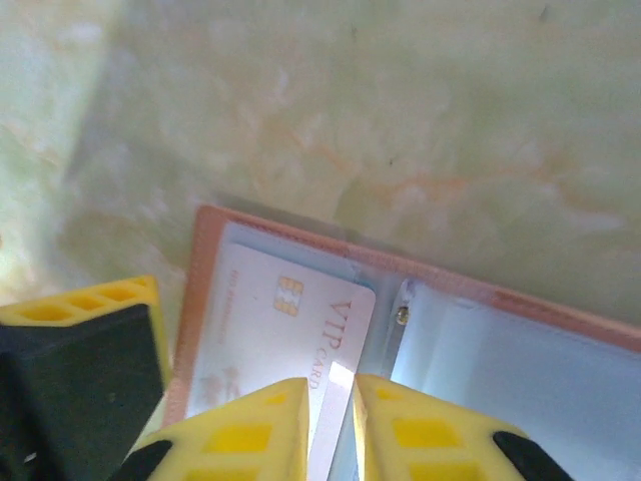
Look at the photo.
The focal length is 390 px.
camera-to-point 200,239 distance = 0.150m.
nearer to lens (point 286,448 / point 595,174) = Point 286,448.
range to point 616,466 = 0.095m.
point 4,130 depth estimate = 0.201m.
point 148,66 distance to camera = 0.158m.
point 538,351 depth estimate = 0.101m.
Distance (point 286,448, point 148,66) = 0.156m.
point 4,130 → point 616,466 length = 0.284m.
